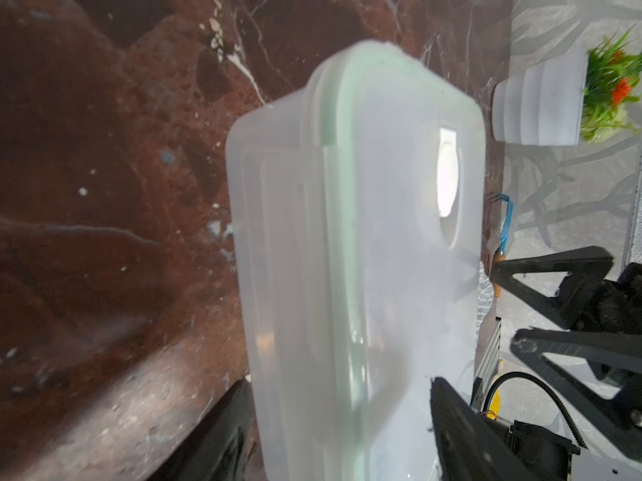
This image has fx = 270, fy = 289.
i need the depth for the surface at (x=210, y=211)
I need it in centimetres.
Around 11.9 cm.
Which is at less depth: the surface at (x=233, y=326) or the surface at (x=159, y=358)?
The surface at (x=159, y=358).
What is the depth value of the surface at (x=228, y=204)? I need it in centimetres.
Around 12.4 cm.
Guess how far the surface at (x=24, y=456) is from the lens. I need it in centimetres.
Around 8.7 cm.
Measured from the camera, is the surface at (x=189, y=110) farther than the surface at (x=271, y=87)? (Y/N)
N.
Could you tell me how far apart the surface at (x=228, y=204) and the surface at (x=189, y=110) really are? I need it in centimetres.
Around 3.7 cm.
